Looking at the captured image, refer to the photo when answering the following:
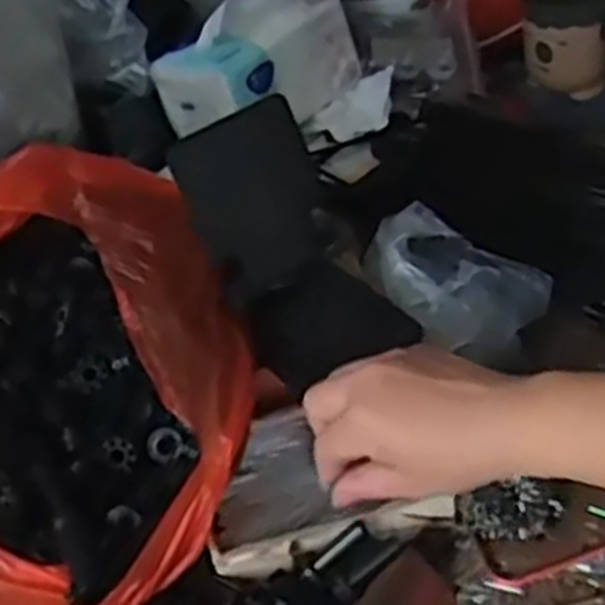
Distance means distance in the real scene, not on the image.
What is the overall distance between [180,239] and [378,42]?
33.6 cm

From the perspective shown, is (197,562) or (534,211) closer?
(197,562)

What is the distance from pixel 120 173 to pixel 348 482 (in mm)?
226

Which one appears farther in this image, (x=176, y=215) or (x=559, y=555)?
(x=176, y=215)

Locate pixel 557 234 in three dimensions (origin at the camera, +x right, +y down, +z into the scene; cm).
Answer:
(16.3, -4.3, 62.6)

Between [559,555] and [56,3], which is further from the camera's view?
[56,3]

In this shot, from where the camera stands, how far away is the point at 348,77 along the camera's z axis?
81.6cm

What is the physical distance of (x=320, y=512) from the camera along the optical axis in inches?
20.68

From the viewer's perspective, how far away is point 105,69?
76.4 cm

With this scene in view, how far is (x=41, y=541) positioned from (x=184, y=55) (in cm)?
38.6

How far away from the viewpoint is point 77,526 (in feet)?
1.619

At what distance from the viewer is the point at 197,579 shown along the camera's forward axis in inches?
19.74

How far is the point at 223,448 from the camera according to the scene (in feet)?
1.634

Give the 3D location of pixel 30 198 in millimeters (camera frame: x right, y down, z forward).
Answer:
(-147, -57, 546)

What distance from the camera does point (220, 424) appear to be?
0.505 m

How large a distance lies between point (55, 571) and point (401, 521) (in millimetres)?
168

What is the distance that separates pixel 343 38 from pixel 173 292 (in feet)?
1.127

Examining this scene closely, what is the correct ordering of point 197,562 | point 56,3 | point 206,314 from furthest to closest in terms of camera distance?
point 56,3 → point 206,314 → point 197,562

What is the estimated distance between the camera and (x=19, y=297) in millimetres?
593

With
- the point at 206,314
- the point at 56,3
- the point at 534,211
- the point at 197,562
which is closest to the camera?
the point at 197,562

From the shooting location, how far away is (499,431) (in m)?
0.447

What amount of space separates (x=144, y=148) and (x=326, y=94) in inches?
6.06

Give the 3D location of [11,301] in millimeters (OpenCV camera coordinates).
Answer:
(-168, -2, 592)
